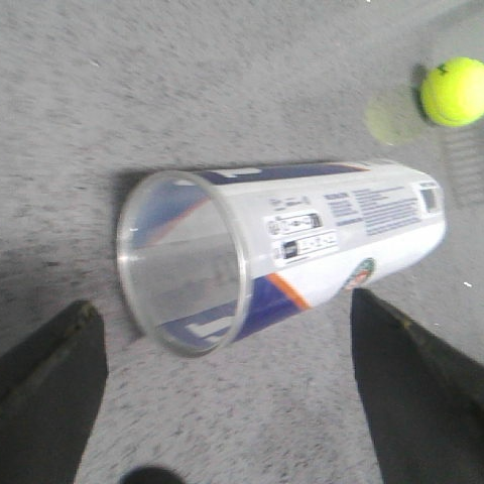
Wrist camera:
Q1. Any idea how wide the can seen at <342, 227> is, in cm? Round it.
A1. 6 cm

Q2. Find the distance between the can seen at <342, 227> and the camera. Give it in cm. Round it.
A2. 22 cm

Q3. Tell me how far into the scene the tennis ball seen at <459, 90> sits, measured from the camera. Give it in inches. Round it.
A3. 18 in

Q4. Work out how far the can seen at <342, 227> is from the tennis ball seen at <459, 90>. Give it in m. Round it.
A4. 0.32 m

